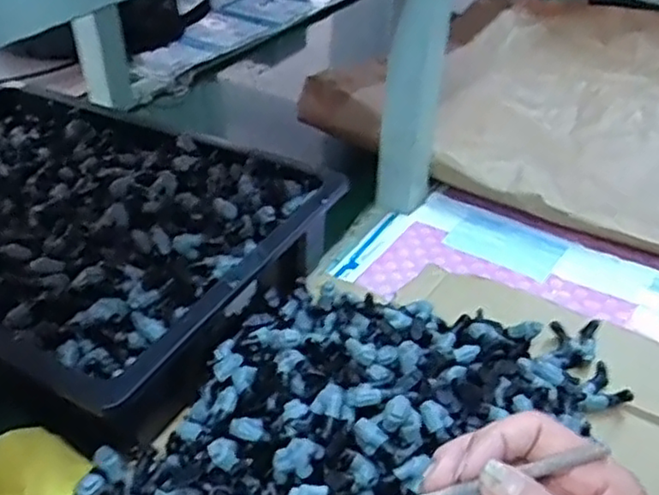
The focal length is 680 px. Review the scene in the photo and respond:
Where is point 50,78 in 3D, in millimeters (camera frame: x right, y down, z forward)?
(-415, -249, 1020)

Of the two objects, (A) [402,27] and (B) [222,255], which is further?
(A) [402,27]

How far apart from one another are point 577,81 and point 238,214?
2.145 feet

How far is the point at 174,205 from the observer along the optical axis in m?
0.587

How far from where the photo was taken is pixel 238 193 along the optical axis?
0.602 meters

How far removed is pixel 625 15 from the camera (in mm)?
1044

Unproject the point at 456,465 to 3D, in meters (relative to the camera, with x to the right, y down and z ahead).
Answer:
(0.056, 0.097, 0.296)

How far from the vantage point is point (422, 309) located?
0.564 meters

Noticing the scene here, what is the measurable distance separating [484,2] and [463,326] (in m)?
0.769

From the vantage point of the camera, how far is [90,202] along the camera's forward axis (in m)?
0.597

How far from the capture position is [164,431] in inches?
18.89

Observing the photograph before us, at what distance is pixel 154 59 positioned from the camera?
104.4 cm

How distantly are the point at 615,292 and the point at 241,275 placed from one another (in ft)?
1.160

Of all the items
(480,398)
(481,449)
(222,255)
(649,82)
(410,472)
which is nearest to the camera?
(481,449)

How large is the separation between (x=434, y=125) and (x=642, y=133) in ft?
0.962

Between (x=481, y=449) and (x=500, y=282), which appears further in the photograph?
(x=500, y=282)

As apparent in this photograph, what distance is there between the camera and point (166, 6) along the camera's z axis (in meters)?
1.081

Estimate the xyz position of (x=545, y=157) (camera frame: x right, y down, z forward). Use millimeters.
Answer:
(238, -98, 760)

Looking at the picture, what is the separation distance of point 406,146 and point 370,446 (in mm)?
356

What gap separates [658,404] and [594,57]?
69.7 centimetres

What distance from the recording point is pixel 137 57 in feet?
3.459

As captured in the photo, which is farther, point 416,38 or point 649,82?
point 649,82

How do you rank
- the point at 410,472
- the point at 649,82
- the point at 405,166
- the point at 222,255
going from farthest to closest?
the point at 649,82 → the point at 405,166 → the point at 222,255 → the point at 410,472
